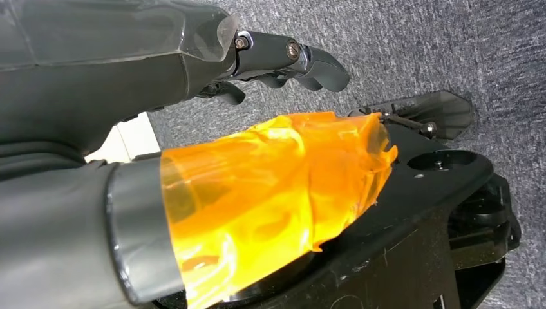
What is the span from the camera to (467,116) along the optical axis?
0.449 metres

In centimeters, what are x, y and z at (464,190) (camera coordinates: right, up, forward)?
(10.4, -1.9, 15.1)

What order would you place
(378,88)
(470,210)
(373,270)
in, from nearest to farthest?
(373,270) < (470,210) < (378,88)

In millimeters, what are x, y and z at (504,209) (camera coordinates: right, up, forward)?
(137, -31, 163)

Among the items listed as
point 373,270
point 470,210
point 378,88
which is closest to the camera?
point 373,270

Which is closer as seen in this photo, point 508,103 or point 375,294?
point 375,294

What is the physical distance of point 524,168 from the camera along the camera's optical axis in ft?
1.455

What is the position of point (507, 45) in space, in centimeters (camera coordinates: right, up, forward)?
(34.8, 16.7, 41.0)

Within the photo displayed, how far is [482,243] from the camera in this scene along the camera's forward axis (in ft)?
0.497

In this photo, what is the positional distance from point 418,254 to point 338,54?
1.624ft

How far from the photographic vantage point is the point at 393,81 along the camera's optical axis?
0.513 m

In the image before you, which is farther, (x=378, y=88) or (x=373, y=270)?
(x=378, y=88)

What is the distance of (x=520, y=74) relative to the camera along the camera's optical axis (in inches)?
16.21

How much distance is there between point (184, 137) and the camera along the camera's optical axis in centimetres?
90.9

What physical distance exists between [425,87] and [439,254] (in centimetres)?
42.8

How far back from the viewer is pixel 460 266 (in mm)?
151

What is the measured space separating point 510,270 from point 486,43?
1.333 feet

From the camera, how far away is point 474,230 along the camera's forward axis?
161 mm

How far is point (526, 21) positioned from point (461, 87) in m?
0.112

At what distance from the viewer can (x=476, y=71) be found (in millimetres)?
439

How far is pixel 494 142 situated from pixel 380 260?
468 mm

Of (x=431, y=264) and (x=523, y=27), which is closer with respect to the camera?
(x=431, y=264)

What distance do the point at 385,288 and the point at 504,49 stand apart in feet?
1.547
